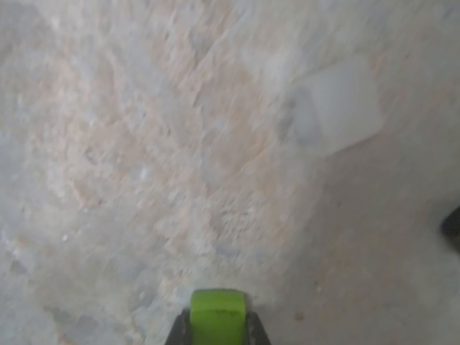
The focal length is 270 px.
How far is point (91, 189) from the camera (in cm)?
8.5
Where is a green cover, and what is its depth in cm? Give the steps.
Position in the image: (216, 318)
Edge pixels: (190, 321), (245, 321)
Apparent size = 245 - 190 = 55 px
Real size ≈ 1.7 cm
Depth = focal length · real size / apparent size = 270 · 1.7 / 55 = 8.3 cm
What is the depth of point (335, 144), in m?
0.08
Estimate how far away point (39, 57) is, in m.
0.07
